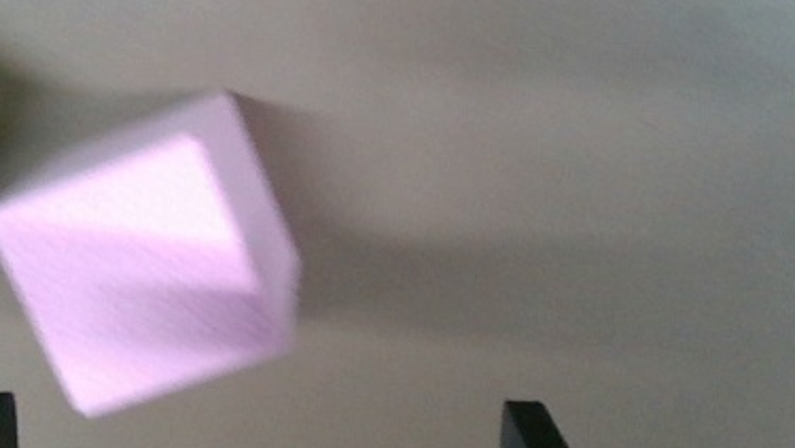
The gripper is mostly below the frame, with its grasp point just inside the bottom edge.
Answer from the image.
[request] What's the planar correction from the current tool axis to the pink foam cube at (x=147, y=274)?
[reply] Left 1.2 in / up 0.8 in
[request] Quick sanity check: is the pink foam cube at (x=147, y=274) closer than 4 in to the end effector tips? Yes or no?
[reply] Yes
